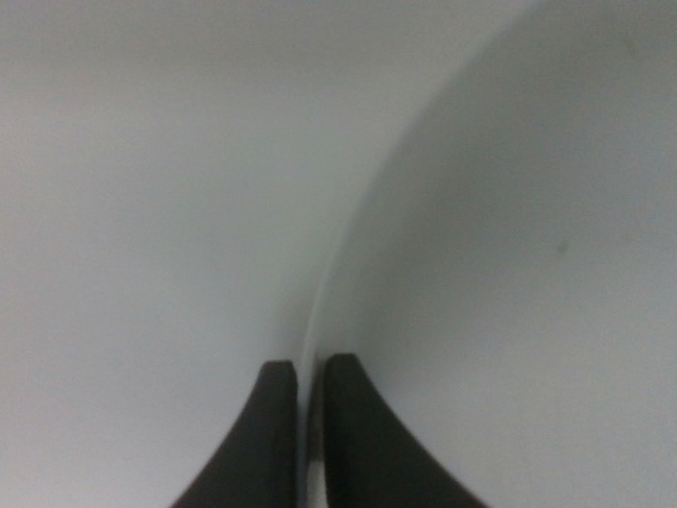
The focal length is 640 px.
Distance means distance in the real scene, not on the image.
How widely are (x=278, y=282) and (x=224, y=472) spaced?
0.059 metres

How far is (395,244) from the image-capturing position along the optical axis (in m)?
0.134

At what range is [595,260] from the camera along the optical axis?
0.139 metres

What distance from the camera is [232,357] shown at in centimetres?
13.7

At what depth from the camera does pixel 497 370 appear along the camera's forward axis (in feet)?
0.464

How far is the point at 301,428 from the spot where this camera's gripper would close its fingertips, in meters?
0.014

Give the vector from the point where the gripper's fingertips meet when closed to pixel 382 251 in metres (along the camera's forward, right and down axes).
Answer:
(0.015, 0.012, -0.030)

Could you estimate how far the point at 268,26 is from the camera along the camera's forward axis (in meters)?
0.121

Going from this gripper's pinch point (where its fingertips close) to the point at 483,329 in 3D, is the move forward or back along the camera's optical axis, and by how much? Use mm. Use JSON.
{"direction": "forward", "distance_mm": 21}

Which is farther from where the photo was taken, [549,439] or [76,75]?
[549,439]

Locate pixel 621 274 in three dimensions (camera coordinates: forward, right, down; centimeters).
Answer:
(14.0, 6.0, 0.4)

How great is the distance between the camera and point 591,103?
132 millimetres

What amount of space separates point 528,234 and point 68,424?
0.107m

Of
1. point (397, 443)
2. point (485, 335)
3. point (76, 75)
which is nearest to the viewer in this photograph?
point (397, 443)

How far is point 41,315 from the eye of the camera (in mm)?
131

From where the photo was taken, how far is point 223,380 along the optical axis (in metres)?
0.138

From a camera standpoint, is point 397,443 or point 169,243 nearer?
point 397,443

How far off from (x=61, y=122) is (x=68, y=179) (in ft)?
0.037

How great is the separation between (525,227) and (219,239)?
0.064 metres

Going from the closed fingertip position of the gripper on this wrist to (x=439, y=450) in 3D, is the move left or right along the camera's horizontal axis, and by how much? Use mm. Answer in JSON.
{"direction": "right", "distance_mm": 25}

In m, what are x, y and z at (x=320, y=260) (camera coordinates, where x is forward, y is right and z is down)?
(0.136, -0.004, 0.001)

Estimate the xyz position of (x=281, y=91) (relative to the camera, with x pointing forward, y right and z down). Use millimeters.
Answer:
(125, -11, -32)

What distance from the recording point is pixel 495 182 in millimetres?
133

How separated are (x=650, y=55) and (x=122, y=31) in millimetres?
103

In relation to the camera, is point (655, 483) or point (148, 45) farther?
point (655, 483)

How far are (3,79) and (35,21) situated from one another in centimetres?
1.3

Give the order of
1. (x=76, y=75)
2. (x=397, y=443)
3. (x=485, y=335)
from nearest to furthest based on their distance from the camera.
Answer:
1. (x=397, y=443)
2. (x=76, y=75)
3. (x=485, y=335)
